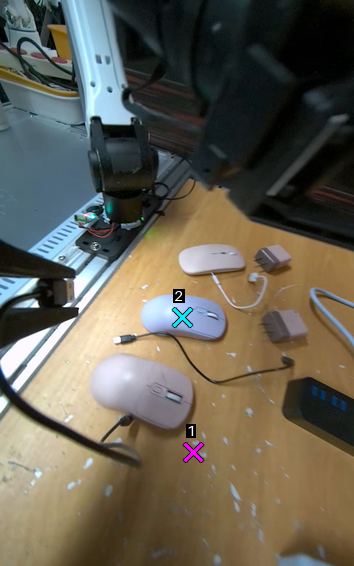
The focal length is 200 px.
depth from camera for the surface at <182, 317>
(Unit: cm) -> ~25.8 centimeters
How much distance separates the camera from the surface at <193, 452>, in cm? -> ~20.9 centimeters
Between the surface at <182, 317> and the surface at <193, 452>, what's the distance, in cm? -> ~14.4 centimeters
